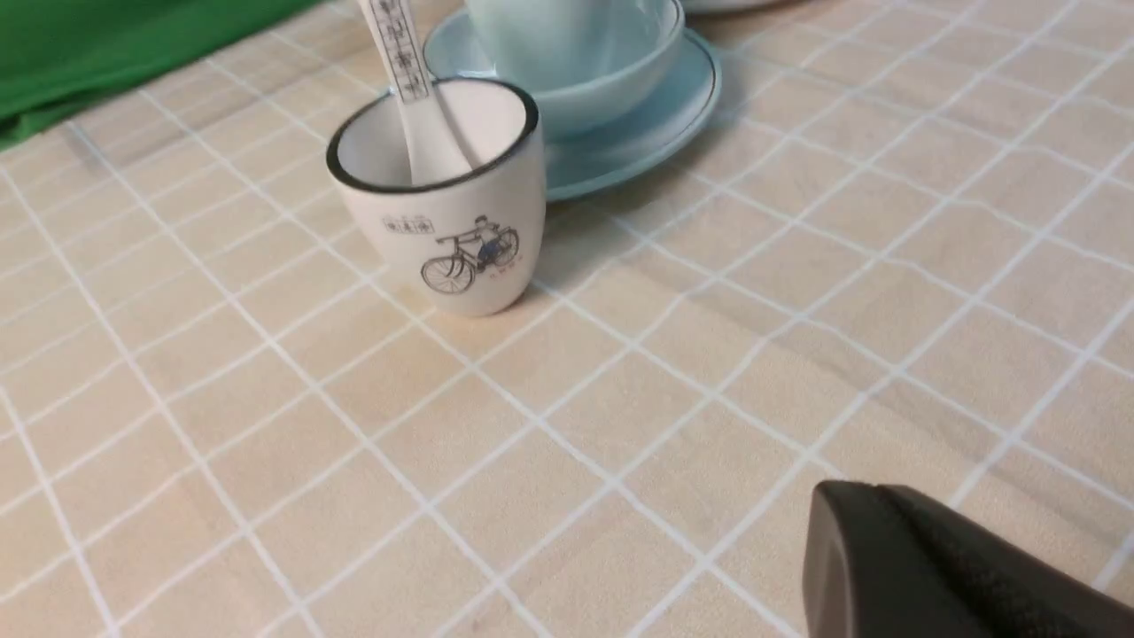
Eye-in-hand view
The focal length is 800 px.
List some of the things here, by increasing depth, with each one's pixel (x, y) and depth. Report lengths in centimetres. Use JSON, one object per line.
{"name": "white ceramic cup", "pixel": [470, 243], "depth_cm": 27.6}
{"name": "white spoon", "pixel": [436, 155], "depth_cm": 31.2}
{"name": "white ceramic cup", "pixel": [532, 44], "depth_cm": 35.7}
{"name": "light blue cup", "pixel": [586, 65], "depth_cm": 36.9}
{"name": "light blue plate", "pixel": [612, 154], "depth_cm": 37.4}
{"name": "light blue bowl", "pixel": [646, 40], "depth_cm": 39.5}
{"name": "green cloth", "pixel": [59, 59], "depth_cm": 50.6}

